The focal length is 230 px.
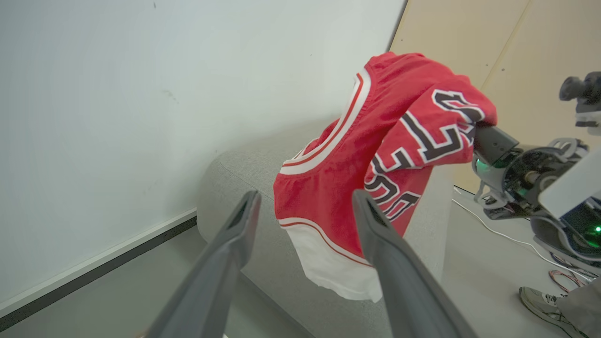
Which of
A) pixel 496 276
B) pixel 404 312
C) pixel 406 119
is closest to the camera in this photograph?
pixel 404 312

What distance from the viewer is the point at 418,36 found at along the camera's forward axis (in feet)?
4.239

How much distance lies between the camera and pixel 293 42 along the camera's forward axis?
0.732 metres

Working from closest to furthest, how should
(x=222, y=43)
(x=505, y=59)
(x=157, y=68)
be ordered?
1. (x=157, y=68)
2. (x=222, y=43)
3. (x=505, y=59)

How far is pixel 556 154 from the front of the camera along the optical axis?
0.149 meters

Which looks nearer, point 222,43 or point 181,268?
point 222,43

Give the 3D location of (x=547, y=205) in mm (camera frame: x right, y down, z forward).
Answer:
(165, 18, 145)

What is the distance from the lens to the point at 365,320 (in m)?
0.385

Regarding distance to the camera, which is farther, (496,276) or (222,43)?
(496,276)

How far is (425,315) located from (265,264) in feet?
1.510

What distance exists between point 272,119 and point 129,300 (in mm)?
669

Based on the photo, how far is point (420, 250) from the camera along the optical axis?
0.419 m

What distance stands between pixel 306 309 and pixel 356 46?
1133mm

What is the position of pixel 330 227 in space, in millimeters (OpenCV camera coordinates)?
(32, 52, 247)

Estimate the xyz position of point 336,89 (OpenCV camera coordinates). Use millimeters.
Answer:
(180, -450, 1143)

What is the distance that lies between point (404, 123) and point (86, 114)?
51.6 centimetres

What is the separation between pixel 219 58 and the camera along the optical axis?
555 millimetres

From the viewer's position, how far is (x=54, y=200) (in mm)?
405

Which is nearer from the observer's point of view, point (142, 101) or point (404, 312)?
point (404, 312)

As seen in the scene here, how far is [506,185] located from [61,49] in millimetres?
582

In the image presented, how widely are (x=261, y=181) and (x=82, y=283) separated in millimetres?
500

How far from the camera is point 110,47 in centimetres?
37.3

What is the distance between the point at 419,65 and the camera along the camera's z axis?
0.635 ft
